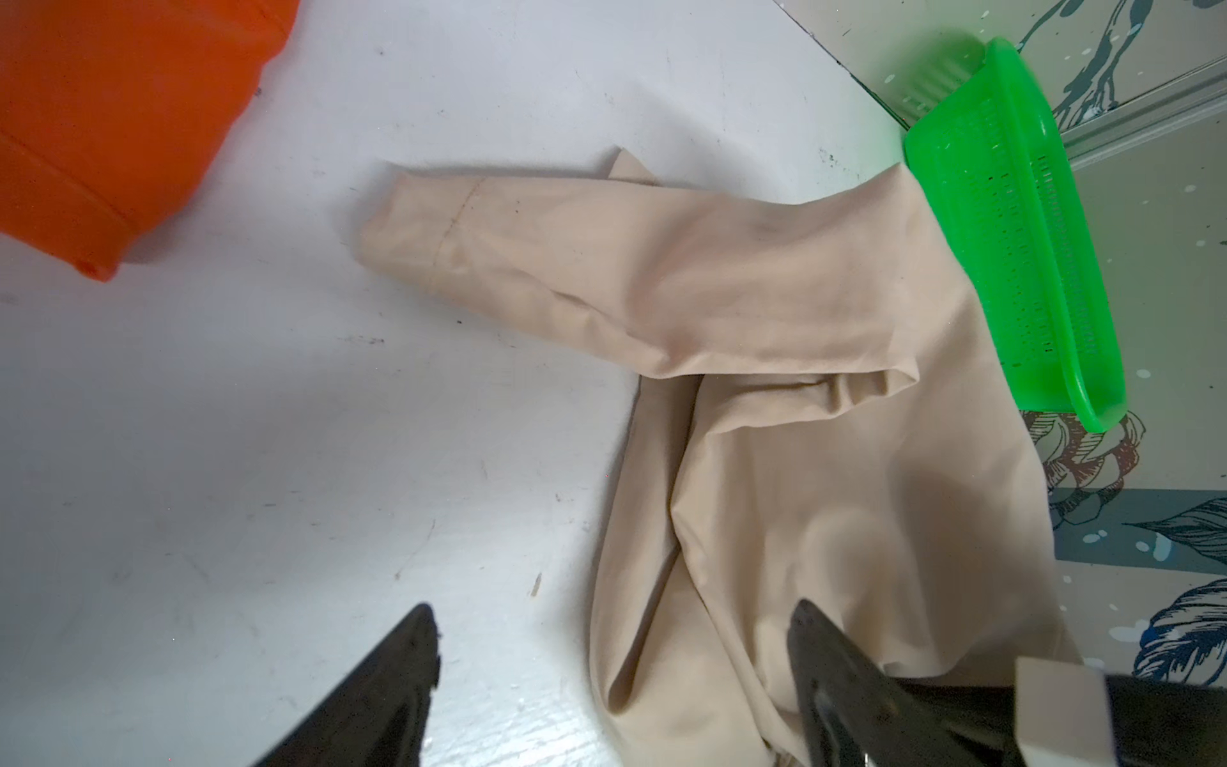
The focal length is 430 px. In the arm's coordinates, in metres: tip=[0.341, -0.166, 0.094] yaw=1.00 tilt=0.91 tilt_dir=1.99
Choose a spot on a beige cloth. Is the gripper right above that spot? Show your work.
Beige cloth: at (833, 472)
Going straight down, the gripper lands at: (478, 571)
Gap right in the picture ≈ 0.140 m
Gap up in the picture ≈ 0.034 m
Picture right, in the arm's axes = (cos(yaw), sin(yaw)) = (cos(1.00), sin(1.00)) = (0.540, 0.841)
Picture up, in the arm's axes = (-sin(yaw), cos(yaw)) = (-0.841, 0.540)
Move = gap right × picture right + gap up × picture up = 0.140 × (0.540, 0.841) + 0.034 × (-0.841, 0.540) = (0.047, 0.136) m
New position = tip + move = (0.341, -0.166) + (0.047, 0.136) = (0.388, -0.030) m
Length of the move = √(0.047² + 0.136²) = 0.144 m
Lined up (within 0.02 m)? 0.144 ≥ 0.02, so no
